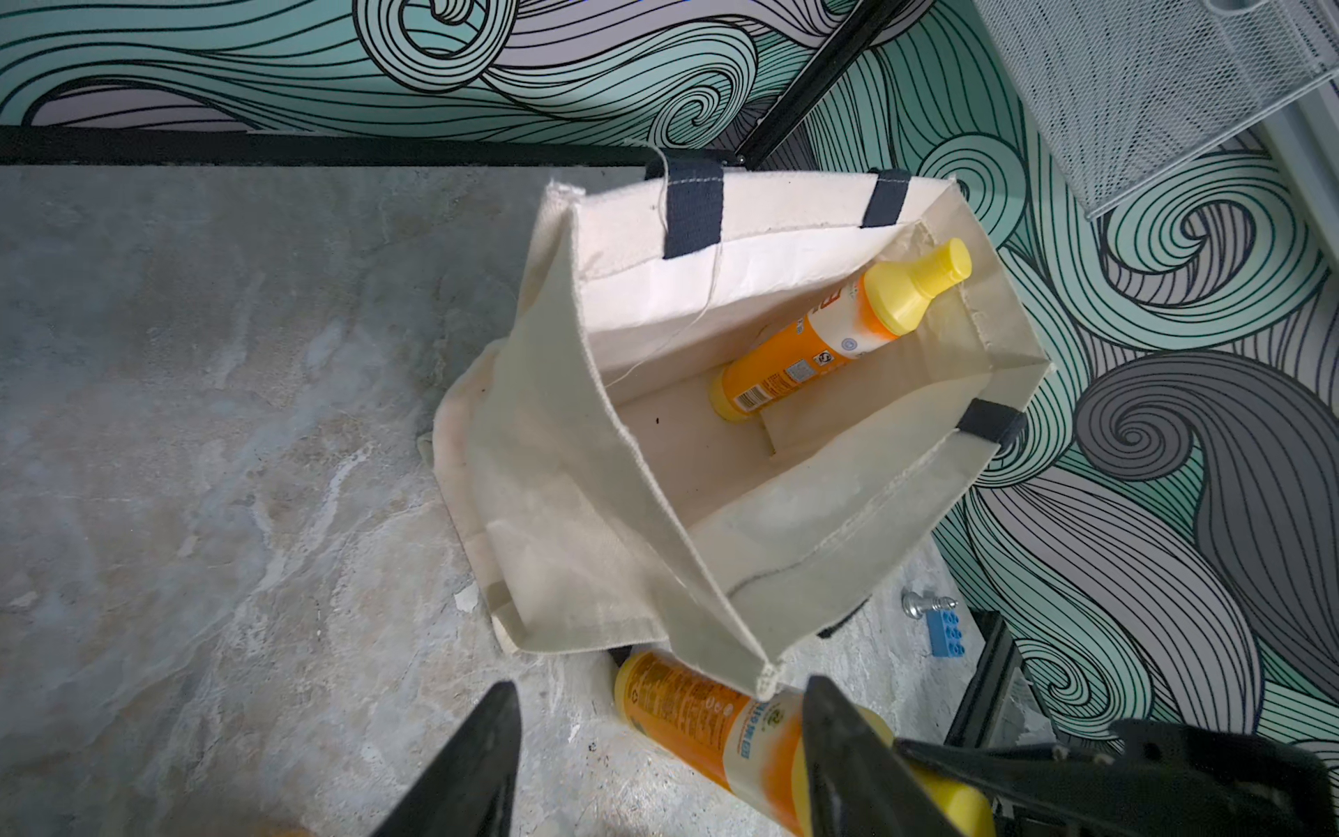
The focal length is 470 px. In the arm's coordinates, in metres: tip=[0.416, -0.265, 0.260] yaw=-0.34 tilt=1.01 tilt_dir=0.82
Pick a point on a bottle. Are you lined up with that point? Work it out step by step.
Bottle: at (876, 306)
Spot straight below the gripper: (444, 667)
Error right in the image ≈ 0.220 m
Error up in the image ≈ 0.218 m
Image right, in the arm's axes = (cos(yaw), sin(yaw)) = (cos(-0.34), sin(-0.34)) = (0.943, -0.333)
Image up, in the arm's axes = (-sin(yaw), cos(yaw)) = (0.333, 0.943)
Move = error right * image right + error up * image up = 0.220 * (0.943, -0.333) + 0.218 * (0.333, 0.943) = (0.280, 0.132) m
Goal = tip + move = (0.416, -0.265) + (0.280, 0.132) = (0.696, -0.133) m
Distance to move = sqrt(0.280^2 + 0.132^2) = 0.310 m
Lined up (within 0.02 m)? 0.310 >= 0.02, so no
